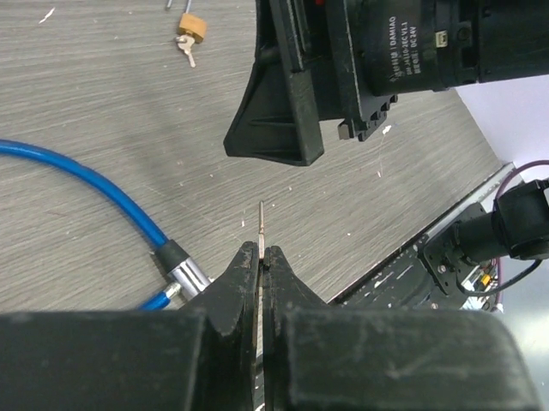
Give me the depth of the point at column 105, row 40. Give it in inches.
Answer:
around 14 in
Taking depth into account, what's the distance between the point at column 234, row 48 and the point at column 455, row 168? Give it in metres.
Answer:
around 0.41 m
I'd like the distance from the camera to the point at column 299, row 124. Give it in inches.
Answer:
around 8 in
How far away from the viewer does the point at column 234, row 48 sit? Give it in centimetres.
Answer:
around 46 cm
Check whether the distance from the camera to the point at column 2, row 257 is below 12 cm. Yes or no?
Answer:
no
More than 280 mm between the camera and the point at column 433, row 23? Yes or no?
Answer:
no
